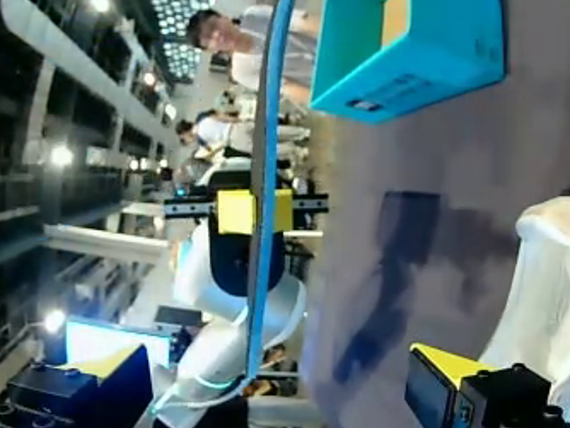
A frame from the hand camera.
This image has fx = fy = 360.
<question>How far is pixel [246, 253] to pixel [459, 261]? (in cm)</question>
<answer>26.3 cm</answer>
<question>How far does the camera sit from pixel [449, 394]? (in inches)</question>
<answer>3.0 in</answer>
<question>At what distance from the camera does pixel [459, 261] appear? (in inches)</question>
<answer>15.7 in</answer>
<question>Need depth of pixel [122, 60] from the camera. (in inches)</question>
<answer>271.6 in</answer>
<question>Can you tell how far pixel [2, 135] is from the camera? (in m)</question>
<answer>4.099 m</answer>
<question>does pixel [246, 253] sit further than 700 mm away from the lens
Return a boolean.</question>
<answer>False</answer>
